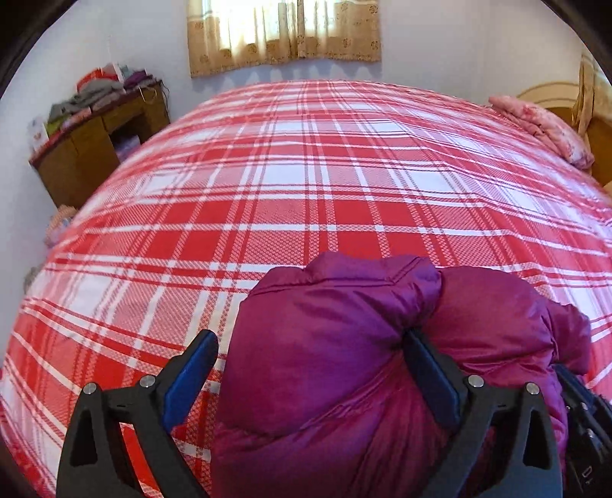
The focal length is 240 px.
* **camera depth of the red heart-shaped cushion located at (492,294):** Can't see any red heart-shaped cushion
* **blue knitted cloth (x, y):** Not in this picture
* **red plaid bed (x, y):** (306,192)
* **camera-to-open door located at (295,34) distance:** Open door not found
